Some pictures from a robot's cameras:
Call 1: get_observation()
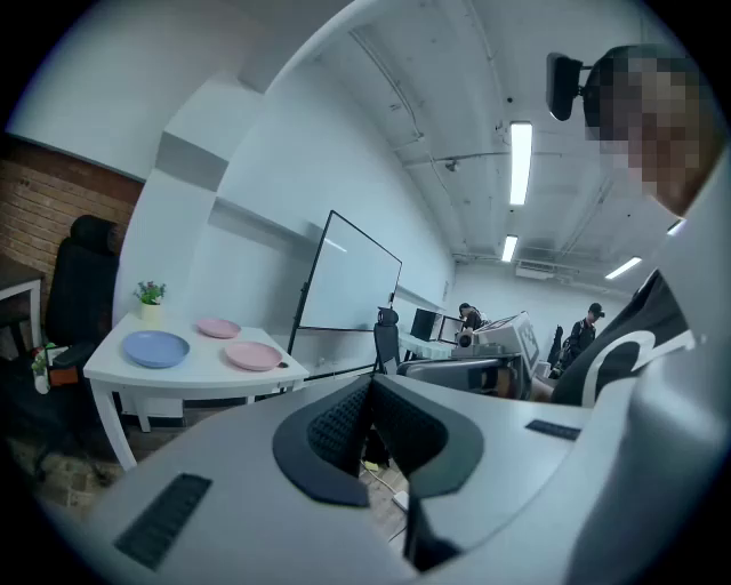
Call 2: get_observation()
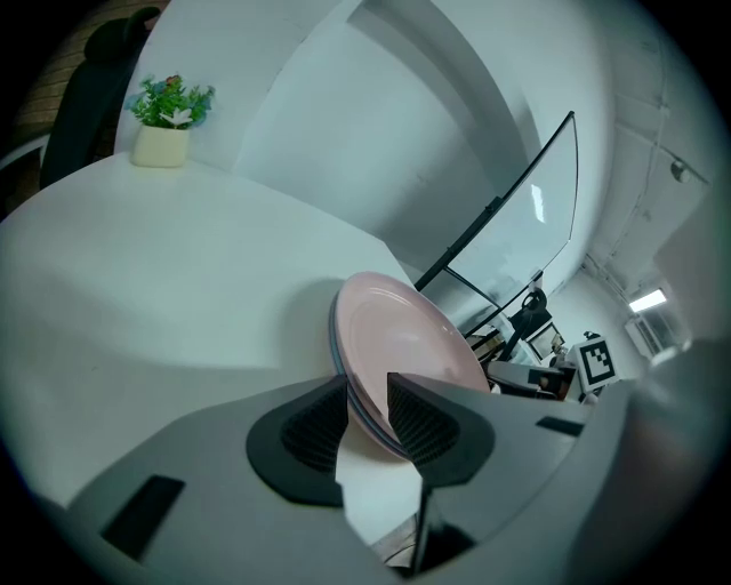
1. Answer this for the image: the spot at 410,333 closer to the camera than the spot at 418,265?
Yes.
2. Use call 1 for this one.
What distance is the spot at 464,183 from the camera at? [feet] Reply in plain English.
Depth: 7.3 ft.
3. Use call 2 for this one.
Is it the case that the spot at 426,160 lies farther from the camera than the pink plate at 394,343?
Yes.
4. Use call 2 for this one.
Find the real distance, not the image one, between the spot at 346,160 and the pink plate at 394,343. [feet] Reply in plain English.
2.1 ft
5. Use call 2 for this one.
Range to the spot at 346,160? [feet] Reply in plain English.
Roughly 1.7 ft.
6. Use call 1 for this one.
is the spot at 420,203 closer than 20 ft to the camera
Yes.
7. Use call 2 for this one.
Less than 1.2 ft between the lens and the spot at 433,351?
Yes.
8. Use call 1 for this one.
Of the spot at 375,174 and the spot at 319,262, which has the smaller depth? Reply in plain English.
It's the spot at 319,262.
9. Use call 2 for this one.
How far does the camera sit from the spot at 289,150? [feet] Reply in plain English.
Roughly 1.4 ft.
